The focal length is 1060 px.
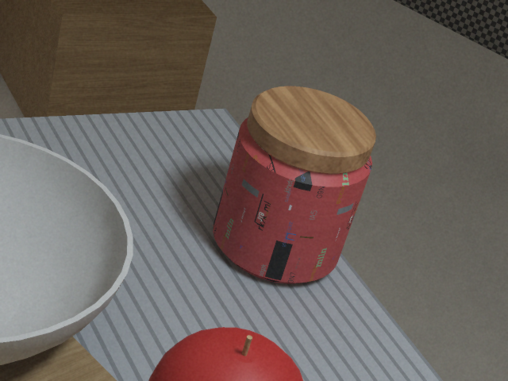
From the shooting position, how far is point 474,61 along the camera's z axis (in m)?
2.828

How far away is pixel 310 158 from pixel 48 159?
14.8cm

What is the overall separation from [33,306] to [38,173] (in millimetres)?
84

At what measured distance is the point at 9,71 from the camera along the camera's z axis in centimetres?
213.1

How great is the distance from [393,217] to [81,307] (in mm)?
1594

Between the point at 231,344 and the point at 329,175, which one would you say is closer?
the point at 231,344

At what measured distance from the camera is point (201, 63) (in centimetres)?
204.5

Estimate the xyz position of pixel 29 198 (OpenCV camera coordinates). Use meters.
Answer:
(-0.127, 0.004, 0.603)

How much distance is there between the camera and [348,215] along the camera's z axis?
0.620 m

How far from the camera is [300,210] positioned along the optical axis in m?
0.599

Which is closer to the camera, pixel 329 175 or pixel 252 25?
pixel 329 175

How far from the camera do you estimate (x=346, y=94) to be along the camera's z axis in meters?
2.491

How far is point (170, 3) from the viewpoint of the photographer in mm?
1987

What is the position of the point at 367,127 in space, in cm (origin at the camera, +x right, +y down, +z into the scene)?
(6.6, -3.7, 61.8)

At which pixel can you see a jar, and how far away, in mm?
(294, 184), 590 mm

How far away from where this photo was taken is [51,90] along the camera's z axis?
6.319 feet

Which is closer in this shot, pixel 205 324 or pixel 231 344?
pixel 231 344

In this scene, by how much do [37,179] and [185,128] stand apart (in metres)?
0.174
